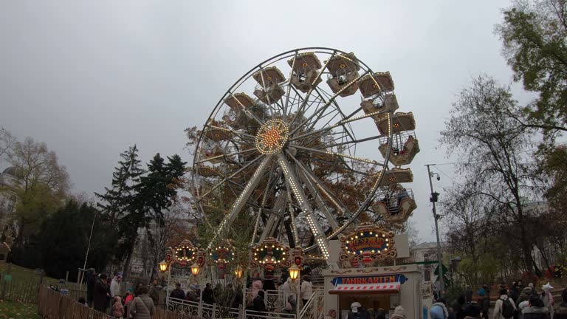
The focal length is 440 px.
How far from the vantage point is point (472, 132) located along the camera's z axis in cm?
2048

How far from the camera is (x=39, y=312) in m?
12.5

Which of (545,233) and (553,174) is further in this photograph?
(545,233)

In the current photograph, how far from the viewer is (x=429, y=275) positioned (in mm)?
26891

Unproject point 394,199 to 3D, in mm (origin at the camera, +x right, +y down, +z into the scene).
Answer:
(5002, 1811, 19688)

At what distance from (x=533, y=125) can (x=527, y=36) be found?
323 cm

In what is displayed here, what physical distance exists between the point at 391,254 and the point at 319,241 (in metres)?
4.89

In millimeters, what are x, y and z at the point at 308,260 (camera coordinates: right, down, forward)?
(1298, 5134, 22281)

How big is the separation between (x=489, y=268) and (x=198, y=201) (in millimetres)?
21690

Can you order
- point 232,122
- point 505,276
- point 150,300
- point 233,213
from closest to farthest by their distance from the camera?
point 150,300
point 233,213
point 232,122
point 505,276

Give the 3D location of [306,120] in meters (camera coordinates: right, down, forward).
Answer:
(1.24, -2.07, 23.41)

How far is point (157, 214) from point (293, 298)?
2833 centimetres

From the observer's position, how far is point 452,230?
28.8m

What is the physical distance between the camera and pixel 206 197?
82.9ft

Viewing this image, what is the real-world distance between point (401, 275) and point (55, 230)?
25726mm

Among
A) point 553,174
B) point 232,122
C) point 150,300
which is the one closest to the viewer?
point 150,300

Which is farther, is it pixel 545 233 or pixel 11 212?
pixel 11 212

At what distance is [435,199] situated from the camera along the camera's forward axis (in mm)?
23266

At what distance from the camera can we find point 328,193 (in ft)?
69.9

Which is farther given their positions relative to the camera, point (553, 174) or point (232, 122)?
point (232, 122)

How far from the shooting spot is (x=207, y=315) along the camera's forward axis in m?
15.0

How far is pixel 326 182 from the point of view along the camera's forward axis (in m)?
28.0

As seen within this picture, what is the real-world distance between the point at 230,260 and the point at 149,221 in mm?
29200
